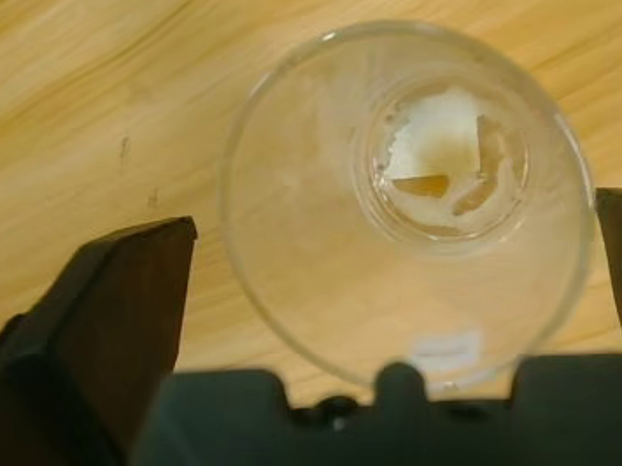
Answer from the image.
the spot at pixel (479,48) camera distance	0.157 metres
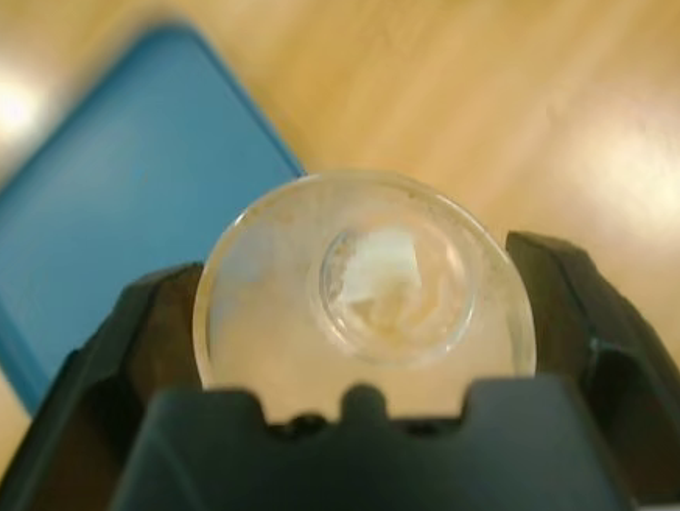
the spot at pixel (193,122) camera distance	0.294 metres
